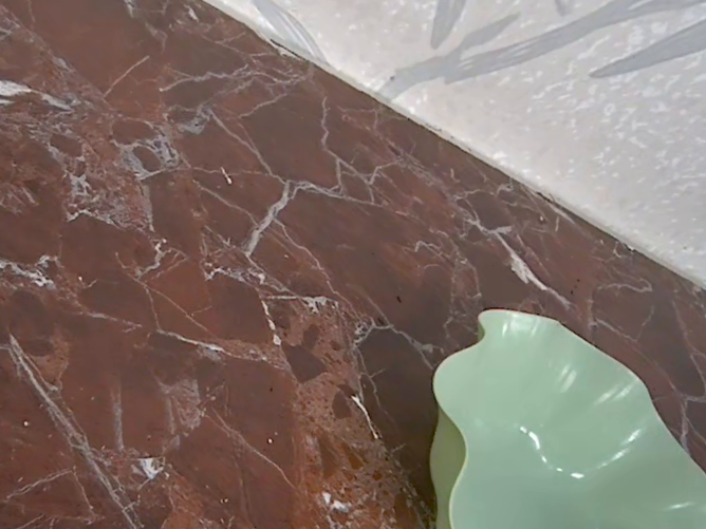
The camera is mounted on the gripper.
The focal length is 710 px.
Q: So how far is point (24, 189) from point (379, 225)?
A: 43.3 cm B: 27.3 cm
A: B
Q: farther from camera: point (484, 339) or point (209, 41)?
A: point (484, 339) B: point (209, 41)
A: B
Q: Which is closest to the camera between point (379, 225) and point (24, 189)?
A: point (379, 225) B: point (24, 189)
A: B
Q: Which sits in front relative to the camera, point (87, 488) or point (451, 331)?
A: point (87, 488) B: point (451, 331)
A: A
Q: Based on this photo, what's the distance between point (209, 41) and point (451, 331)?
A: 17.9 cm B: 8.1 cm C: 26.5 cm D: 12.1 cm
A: C
